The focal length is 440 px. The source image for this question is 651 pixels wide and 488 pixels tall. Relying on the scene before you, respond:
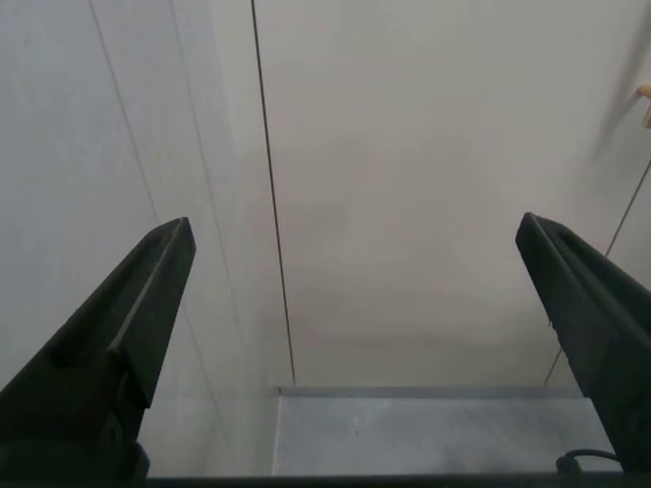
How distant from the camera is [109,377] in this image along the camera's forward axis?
0.258 feet

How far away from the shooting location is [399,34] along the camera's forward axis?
0.359 m

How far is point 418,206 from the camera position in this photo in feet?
1.557

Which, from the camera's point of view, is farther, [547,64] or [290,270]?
[290,270]

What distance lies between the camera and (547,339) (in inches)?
24.98

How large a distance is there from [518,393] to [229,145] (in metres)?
0.672

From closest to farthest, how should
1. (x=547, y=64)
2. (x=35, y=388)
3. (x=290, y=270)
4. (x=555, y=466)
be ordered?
1. (x=35, y=388)
2. (x=547, y=64)
3. (x=290, y=270)
4. (x=555, y=466)

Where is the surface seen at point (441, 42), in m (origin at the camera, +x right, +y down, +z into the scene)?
(0.096, -0.166, 0.365)

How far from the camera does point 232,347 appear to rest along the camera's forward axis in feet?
1.409

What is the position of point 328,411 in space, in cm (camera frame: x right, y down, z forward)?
(0.7, 29.4, 77.2)

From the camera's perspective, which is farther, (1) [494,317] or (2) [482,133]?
(1) [494,317]

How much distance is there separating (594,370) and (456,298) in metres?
0.490

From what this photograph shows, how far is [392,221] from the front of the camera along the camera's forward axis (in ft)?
1.595

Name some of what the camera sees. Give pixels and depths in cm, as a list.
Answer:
- plain cabinet door (436, 176): 45.2 cm

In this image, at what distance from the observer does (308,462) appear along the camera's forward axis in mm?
712

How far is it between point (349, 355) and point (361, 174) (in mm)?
295

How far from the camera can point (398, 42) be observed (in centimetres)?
36.4

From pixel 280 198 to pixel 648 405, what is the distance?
400 millimetres
